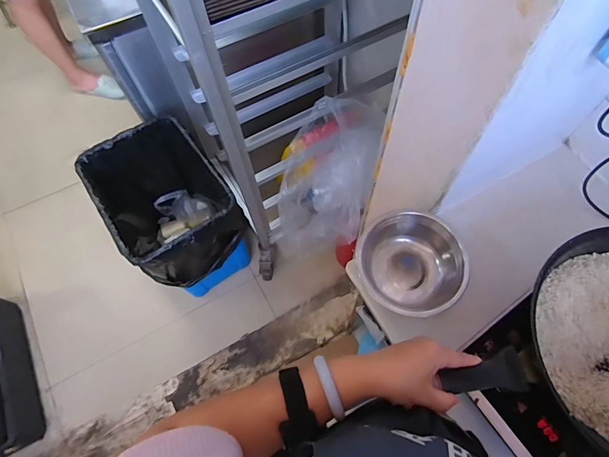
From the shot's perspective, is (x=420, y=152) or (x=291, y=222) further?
(x=291, y=222)

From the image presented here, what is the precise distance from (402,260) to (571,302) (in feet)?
0.88

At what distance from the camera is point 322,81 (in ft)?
4.94

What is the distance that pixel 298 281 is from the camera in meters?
1.52

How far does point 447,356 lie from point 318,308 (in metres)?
1.11

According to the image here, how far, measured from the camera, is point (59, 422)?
54.76 inches

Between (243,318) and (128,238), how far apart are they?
0.59 m

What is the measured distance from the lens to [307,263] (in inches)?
60.28

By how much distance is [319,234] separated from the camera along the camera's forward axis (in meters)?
1.18

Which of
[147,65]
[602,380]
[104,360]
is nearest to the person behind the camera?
[602,380]

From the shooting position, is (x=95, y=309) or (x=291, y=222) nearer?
(x=291, y=222)

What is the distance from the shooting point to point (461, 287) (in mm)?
572

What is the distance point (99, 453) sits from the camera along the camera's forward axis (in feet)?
4.44

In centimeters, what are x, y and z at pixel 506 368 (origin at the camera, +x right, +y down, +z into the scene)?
(24.7, 17.0, 43.3)

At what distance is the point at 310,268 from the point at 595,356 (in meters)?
1.10

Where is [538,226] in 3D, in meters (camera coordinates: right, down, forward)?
(0.533, -0.004, 0.802)

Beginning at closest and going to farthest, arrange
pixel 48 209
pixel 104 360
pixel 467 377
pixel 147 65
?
1. pixel 467 377
2. pixel 147 65
3. pixel 104 360
4. pixel 48 209

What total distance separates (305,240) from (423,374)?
0.86 metres

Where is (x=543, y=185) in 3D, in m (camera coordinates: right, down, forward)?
(0.534, -0.097, 0.788)

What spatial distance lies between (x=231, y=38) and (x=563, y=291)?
3.499 feet

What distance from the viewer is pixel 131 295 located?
1.46 meters

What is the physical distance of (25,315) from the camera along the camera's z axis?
1.53m

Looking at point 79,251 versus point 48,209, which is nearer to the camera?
point 79,251
